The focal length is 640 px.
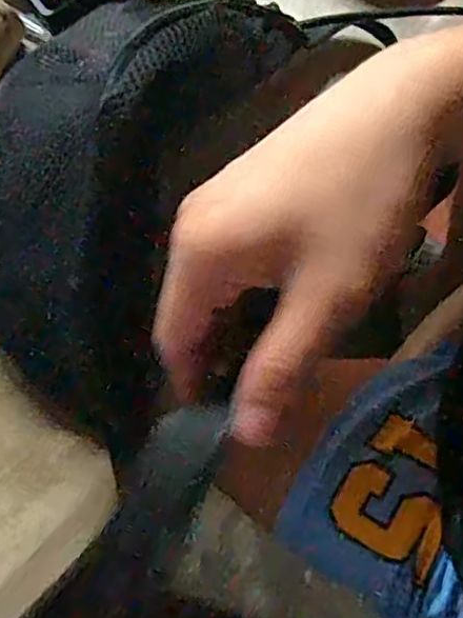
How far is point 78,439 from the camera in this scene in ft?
1.141

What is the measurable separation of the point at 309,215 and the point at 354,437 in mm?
387

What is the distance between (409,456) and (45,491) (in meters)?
0.286

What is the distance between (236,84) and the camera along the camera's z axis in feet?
1.190

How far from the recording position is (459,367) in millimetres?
503

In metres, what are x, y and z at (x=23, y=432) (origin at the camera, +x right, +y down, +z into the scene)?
(-0.109, 0.062, 0.350)

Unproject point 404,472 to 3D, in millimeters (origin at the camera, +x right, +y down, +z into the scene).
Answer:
(131, 119, 506)

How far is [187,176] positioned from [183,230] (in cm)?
18.4

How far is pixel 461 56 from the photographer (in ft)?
0.619

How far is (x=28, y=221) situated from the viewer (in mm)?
358

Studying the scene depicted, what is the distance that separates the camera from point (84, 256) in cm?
36.8

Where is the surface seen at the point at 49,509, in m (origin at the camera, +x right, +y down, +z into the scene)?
(-0.090, 0.097, 0.338)

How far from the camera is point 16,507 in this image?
1.119ft

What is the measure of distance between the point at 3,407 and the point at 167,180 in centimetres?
15.5

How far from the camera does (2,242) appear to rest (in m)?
0.353

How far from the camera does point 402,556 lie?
1.605 feet
